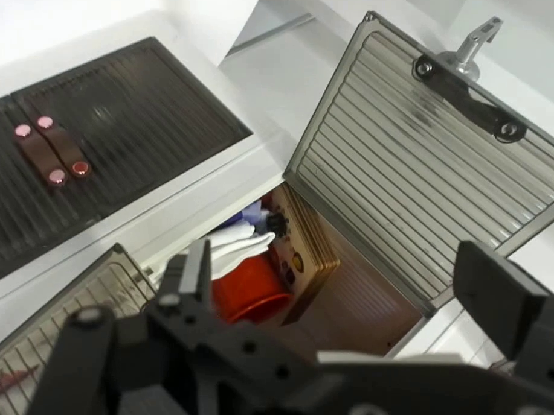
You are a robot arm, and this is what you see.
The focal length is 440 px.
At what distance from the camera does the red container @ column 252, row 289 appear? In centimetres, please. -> 50.3 centimetres
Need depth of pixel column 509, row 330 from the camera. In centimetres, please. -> 13.1 centimetres
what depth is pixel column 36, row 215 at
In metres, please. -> 0.420 metres
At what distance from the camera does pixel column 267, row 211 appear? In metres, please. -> 0.509 metres
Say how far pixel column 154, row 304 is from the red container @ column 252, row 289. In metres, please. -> 0.396 metres
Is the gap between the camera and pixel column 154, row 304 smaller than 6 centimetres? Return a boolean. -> false
